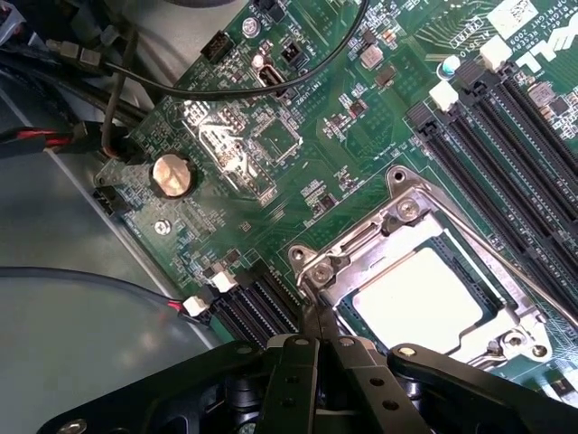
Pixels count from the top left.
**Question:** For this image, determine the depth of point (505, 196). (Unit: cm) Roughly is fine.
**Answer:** Depth: 14 cm.

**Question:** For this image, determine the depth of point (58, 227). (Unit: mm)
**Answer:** That's 152 mm.

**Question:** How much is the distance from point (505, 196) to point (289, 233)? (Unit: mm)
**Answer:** It's about 89 mm.

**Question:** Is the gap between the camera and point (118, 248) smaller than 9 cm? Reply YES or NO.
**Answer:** NO

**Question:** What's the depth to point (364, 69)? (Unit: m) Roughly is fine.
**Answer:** Looks like 0.14 m.

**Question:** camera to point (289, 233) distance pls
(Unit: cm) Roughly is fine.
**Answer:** Looks like 16 cm.

